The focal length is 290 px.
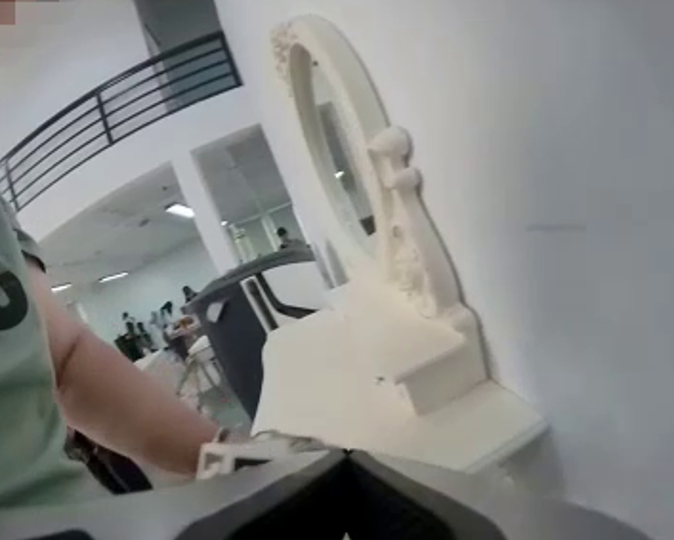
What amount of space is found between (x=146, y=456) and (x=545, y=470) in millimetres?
556

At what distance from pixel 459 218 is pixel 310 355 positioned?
592 millimetres

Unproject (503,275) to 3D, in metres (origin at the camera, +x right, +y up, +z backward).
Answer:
(0.205, -0.003, -0.327)

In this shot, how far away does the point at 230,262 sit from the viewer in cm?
281.2

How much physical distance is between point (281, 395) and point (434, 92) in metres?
0.658

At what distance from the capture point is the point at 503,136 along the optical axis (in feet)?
0.829

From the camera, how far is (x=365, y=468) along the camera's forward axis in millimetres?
81

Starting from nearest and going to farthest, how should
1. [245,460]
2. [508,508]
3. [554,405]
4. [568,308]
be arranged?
[508,508] < [245,460] < [568,308] < [554,405]

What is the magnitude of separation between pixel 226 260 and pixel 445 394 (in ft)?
8.962

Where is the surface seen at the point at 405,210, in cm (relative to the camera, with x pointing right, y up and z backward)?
(10.8, 9.5, -45.0)

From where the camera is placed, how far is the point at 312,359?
782mm

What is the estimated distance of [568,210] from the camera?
21.0 centimetres

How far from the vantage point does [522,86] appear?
207 mm

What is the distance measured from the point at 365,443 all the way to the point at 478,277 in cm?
30.4

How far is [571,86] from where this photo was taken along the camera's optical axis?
0.535ft

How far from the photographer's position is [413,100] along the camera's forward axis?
370mm

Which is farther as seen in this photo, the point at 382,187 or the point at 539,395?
the point at 382,187

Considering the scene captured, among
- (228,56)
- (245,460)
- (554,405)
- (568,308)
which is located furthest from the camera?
(228,56)

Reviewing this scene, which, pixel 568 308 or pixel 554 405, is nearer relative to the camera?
pixel 568 308

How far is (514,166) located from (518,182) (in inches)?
0.61

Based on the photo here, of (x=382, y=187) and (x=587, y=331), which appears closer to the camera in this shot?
(x=587, y=331)

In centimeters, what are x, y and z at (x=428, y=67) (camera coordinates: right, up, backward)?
(10.7, 24.8, -31.0)

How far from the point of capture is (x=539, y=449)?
0.321 meters
